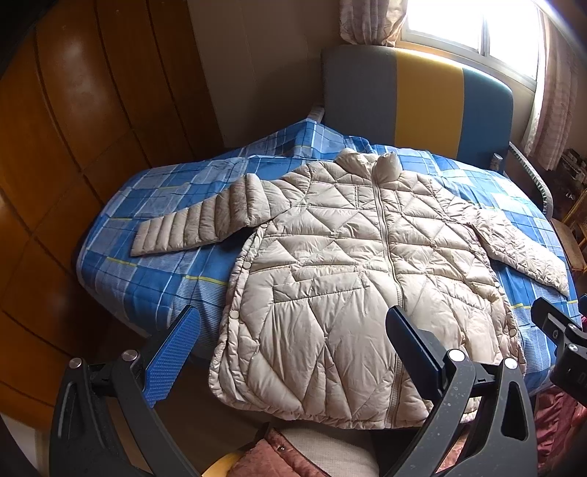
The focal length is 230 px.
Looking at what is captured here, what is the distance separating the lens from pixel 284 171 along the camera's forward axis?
62.3cm

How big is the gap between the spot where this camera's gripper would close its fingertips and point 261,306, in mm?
198

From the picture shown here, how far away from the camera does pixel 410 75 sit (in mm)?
769

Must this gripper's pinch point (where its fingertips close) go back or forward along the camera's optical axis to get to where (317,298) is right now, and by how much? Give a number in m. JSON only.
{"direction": "forward", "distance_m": 0.183}

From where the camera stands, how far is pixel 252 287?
340 mm

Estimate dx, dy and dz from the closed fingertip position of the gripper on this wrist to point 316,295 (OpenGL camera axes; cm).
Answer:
(3.2, -3.8, -18.6)

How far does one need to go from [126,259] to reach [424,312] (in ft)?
2.203

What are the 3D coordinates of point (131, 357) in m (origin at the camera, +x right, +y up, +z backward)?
(-0.061, -0.043, -0.061)

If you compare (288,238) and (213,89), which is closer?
(288,238)

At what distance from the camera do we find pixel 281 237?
1.381 ft

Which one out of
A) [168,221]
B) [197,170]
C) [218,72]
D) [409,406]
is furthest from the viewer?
[218,72]

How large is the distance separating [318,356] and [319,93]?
1.517 meters

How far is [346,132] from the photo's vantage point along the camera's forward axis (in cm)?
107.1

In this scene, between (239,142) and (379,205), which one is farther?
(239,142)

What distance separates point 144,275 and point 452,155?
4.683 feet

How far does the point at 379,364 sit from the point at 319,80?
1.526 meters

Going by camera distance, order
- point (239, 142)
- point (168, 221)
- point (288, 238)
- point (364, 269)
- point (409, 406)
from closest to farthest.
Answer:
point (409, 406) → point (364, 269) → point (288, 238) → point (168, 221) → point (239, 142)

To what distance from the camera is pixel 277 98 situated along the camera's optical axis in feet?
4.505

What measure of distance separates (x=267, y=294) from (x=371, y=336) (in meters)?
0.160

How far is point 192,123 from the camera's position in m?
1.376

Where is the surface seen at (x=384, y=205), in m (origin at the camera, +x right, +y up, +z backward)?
(0.200, 0.086, -0.472)

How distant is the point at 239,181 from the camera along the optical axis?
0.513 metres

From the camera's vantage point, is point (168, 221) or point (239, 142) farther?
point (239, 142)

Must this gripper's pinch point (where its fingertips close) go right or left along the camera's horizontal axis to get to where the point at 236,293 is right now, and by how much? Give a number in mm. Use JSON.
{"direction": "left", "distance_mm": 89}

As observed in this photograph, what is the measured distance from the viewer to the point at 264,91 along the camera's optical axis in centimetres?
134.6

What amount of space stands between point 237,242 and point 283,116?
1.380m

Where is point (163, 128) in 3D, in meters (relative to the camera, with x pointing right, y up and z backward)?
(-0.826, 0.734, -1.139)
